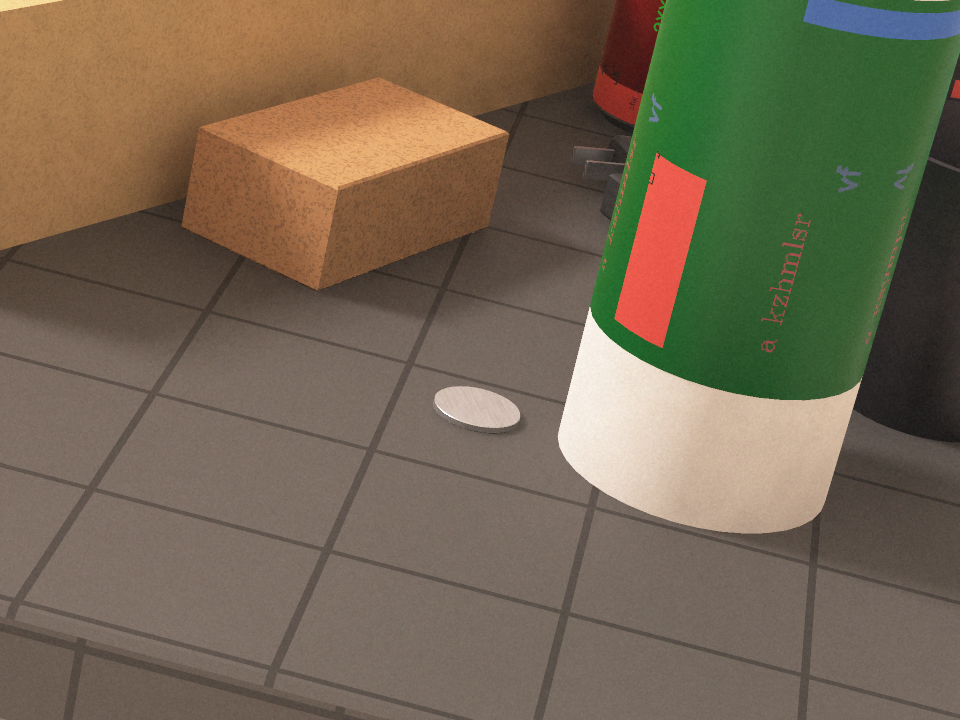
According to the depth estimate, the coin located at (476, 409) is seventy-five centimetres from the camera.
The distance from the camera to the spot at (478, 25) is ninety-six centimetres.
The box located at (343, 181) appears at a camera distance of eighty centimetres.
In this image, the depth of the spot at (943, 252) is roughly seventy-seven centimetres.
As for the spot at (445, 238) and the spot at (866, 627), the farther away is the spot at (445, 238).
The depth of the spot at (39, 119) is seventy-eight centimetres.
